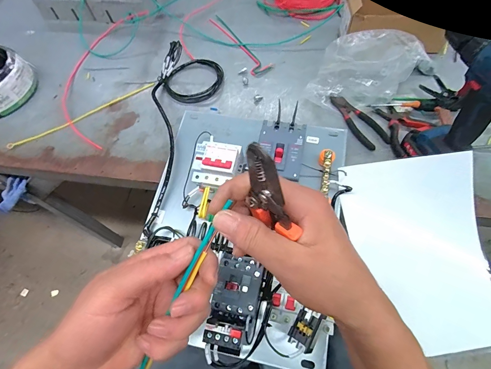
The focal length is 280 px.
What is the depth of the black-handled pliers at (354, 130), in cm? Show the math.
Edges: (338, 96), (386, 143)
True span across the line of sight ~ 13.7 cm
Apparent span = sqrt((386 - 338)**2 + (143 - 96)**2) = 67 px
Distance from the camera = focal length * true span / apparent span = 280 * 13.7 / 67 = 57.3 cm
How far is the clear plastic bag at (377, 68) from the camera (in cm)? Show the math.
Edges: (304, 90), (433, 66)
True span across the line of sight ~ 26.6 cm
Apparent span = sqrt((433 - 304)**2 + (90 - 66)**2) = 131 px
Distance from the camera = focal length * true span / apparent span = 280 * 26.6 / 131 = 56.9 cm
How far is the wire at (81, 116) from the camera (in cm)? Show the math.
Edges: (6, 148), (154, 85)
True span across the line of sight ~ 36.2 cm
Apparent span = sqrt((154 - 6)**2 + (148 - 85)**2) = 161 px
Distance from the camera = focal length * true span / apparent span = 280 * 36.2 / 161 = 63.0 cm
